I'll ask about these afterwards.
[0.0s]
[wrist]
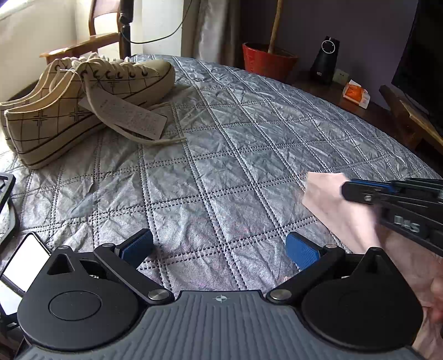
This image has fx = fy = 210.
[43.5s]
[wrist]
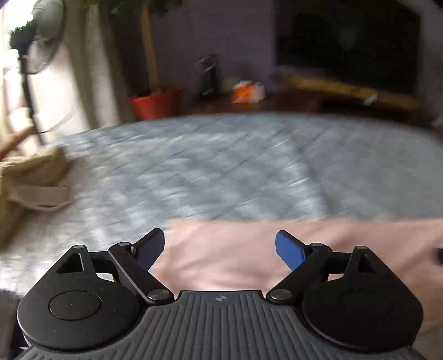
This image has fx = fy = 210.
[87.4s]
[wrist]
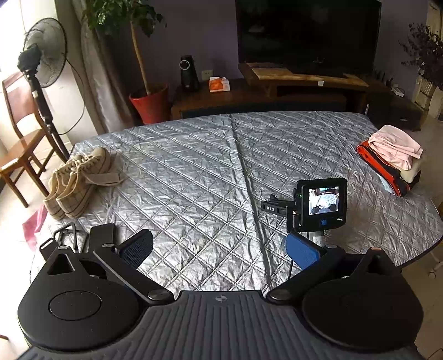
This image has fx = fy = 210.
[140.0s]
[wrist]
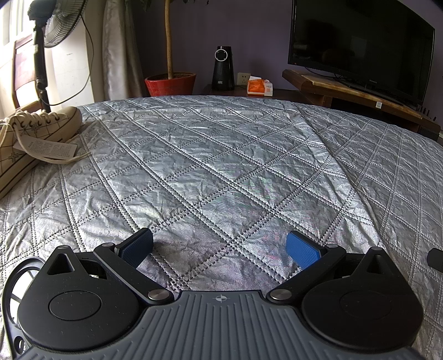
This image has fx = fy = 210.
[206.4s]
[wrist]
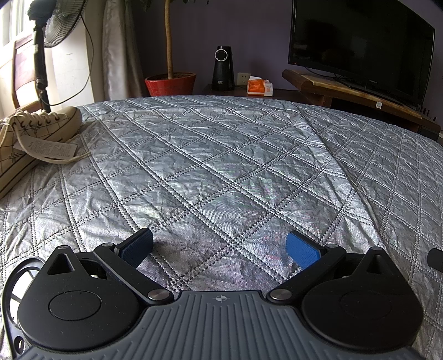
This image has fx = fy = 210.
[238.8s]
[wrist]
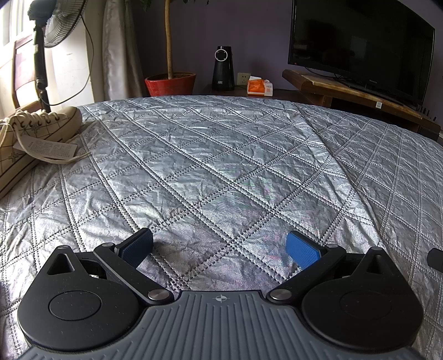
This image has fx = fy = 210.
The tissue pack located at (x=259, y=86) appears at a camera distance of 97 centimeters.
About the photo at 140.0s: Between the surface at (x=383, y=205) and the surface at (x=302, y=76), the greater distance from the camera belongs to the surface at (x=302, y=76).
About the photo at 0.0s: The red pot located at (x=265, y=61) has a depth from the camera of 73 centimeters.
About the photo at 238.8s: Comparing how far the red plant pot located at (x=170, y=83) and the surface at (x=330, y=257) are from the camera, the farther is the red plant pot located at (x=170, y=83).
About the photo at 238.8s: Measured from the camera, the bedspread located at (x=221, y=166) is 24 centimeters away.
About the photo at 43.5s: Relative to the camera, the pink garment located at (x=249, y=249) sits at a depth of 19 centimeters.
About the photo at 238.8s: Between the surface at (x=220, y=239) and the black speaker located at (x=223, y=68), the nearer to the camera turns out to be the surface at (x=220, y=239).
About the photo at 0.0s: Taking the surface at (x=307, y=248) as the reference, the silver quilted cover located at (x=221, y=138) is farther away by 13 centimeters.
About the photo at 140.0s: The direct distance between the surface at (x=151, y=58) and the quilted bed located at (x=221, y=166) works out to 120 centimeters.
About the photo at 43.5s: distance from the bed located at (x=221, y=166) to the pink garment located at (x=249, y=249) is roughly 14 centimeters
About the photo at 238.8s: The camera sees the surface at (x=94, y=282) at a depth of 6 centimeters.
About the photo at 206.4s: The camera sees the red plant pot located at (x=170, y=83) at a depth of 85 centimeters.
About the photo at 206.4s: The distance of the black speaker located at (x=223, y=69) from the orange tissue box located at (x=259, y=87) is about 21 centimeters.
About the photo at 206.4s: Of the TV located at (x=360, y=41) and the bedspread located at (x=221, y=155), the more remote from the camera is the TV.
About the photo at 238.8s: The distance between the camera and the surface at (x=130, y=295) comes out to 6 centimeters.
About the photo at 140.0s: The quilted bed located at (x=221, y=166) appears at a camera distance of 24 centimeters.
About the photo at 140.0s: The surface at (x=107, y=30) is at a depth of 71 centimeters.
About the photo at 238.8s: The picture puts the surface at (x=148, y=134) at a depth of 30 centimeters.
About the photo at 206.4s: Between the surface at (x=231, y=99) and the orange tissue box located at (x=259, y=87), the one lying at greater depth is the orange tissue box located at (x=259, y=87).
